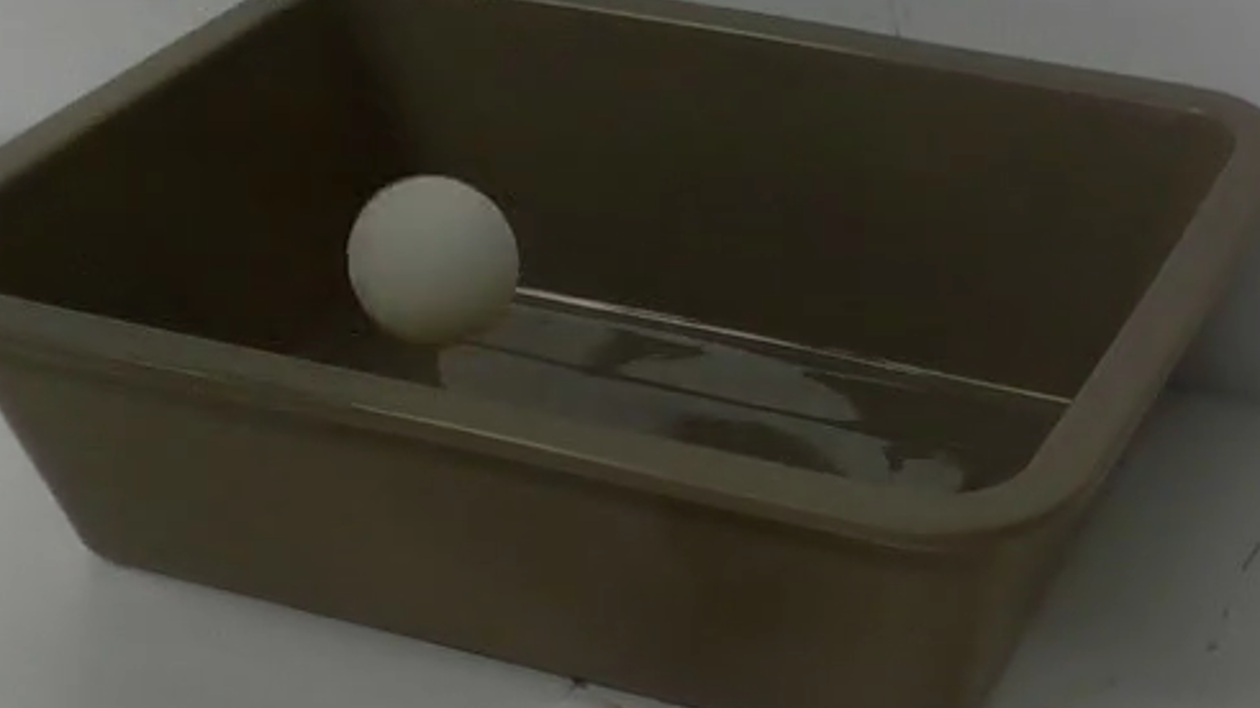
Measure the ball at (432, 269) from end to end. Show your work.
Actual span ≈ 4.6 cm
Opposite edges: (432, 175), (432, 345)
Span in pixels = 345 − 175 = 170 px
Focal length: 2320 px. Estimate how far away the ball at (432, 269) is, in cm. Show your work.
Distance = focal length × actual span ÷ span in pixels = 2320 × 4.6 ÷ 170 = 62.8 cm
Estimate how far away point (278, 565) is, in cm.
58.2
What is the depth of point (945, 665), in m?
0.518
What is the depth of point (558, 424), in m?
0.499
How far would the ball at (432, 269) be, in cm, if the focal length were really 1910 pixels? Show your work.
Distance = focal length × actual span ÷ span in pixels = 1910 × 4.6 ÷ 170 = 51.7 cm
